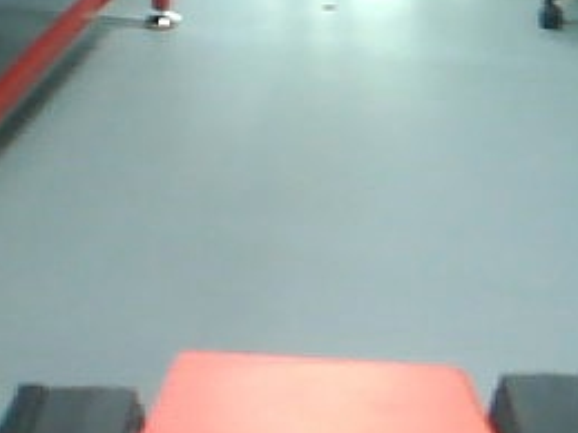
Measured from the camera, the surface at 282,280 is 1.75 meters away.
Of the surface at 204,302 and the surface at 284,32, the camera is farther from the surface at 284,32.
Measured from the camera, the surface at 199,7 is 2.63 meters away.
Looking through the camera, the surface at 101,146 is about 2.09 meters away.
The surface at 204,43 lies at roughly 2.46 meters from the camera.
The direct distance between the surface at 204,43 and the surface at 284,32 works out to 0.19 meters.
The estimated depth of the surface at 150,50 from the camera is 2.43 meters.
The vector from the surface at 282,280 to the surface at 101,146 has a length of 0.54 meters.
